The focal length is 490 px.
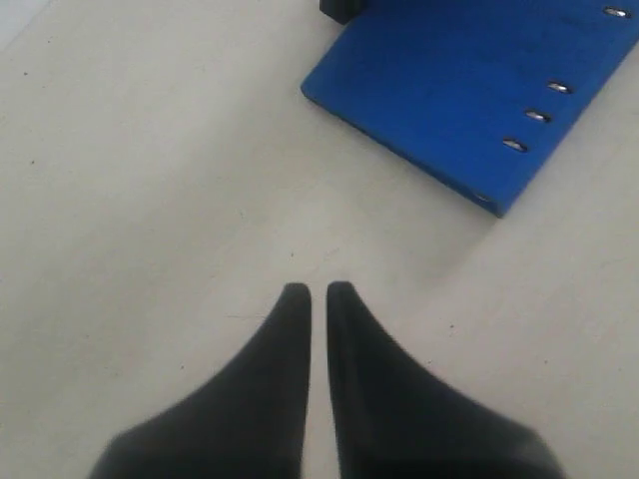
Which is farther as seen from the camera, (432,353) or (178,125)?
(178,125)

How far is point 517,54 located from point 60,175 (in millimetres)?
332

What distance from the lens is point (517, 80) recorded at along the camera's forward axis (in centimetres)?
26.9

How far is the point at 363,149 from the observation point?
310 mm

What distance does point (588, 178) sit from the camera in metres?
0.260

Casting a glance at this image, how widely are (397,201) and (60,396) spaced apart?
0.807 ft

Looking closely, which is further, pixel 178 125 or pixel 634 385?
pixel 178 125

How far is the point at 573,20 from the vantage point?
272 mm

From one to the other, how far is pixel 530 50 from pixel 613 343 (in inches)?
6.21

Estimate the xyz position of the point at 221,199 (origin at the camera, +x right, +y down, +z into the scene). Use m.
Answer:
(-0.065, -0.012, 0.330)

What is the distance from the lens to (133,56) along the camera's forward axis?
405mm

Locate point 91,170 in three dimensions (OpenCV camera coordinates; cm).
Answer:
(-17.1, -3.6, 37.5)

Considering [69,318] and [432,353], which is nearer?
[432,353]

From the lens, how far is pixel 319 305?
10.7 cm

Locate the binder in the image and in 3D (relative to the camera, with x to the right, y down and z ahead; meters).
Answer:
[469, 90], at (0.085, -0.071, 0.276)

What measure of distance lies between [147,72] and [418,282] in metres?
0.274

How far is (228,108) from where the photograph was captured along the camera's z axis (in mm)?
356

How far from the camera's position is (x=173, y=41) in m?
0.397
